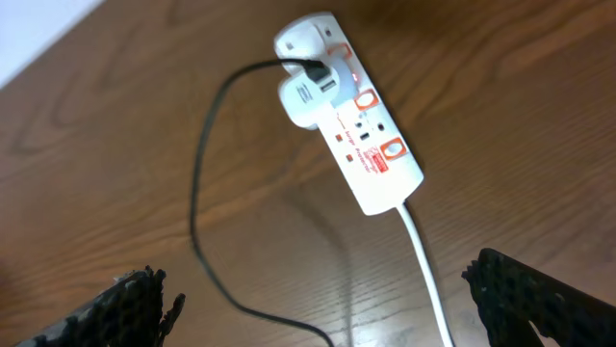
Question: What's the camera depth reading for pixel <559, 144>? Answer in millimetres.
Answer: 271 mm

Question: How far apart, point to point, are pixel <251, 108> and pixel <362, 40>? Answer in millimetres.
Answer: 141 mm

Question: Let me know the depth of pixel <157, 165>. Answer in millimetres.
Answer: 399 mm

